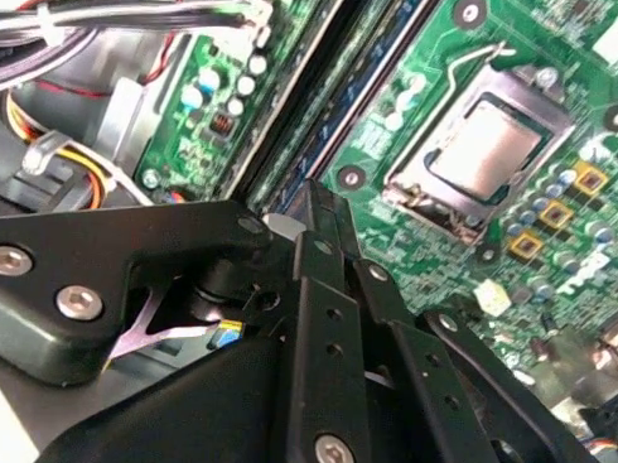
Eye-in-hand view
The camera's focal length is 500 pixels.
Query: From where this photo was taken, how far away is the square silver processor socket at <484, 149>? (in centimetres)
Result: 20.1 centimetres.
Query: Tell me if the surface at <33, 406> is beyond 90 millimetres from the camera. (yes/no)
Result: No.
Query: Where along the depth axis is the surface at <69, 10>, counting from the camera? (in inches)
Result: 5.0 inches.
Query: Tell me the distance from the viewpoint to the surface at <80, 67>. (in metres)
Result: 0.203 metres.
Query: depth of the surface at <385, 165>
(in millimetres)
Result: 211 millimetres.
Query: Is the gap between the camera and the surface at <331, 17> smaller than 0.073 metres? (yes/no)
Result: No.
